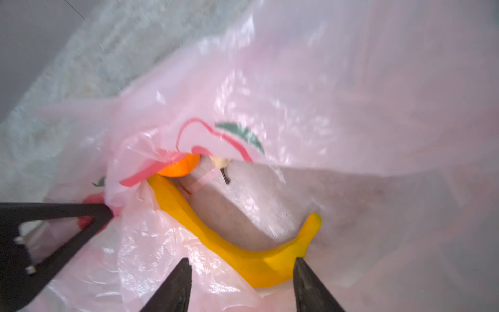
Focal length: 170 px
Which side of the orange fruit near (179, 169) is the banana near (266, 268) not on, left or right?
Left
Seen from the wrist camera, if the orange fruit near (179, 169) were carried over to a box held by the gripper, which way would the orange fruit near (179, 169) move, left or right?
Right
